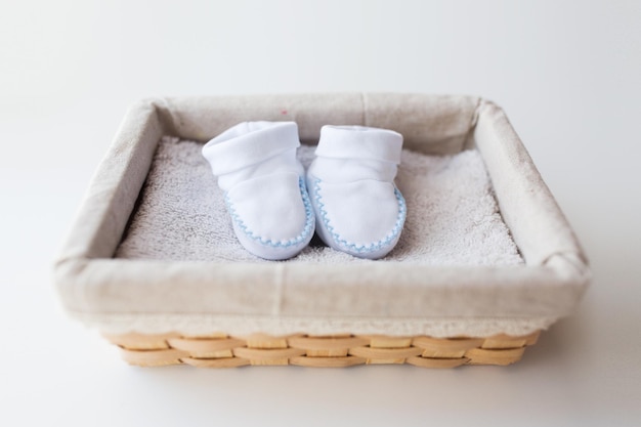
**what is distance of the woven basket weave at pixel x=317, y=350 to the camera
(in inches) Number only.**
19.7

**Find the distance between the beige linen liner at pixel x=312, y=282 and the camera. (in inches) Number only.**
18.2

**Which is nearer to the camera, would you say: the surface at x=603, y=213 or the surface at x=289, y=211?**
surface at x=289, y=211

**For my depth test, please say which of the surface at x=441, y=294 and the surface at x=455, y=231 is the farther object.**
surface at x=455, y=231

**For this image, determine the depth of the pair of baby bootees at pixel x=313, y=194. (in inches) Number only.**
22.8

**how far is the woven basket weave at pixel x=317, y=350 from the beige linen liner at pixel x=312, y=282 in real life
(in inches) Number only.**
2.1

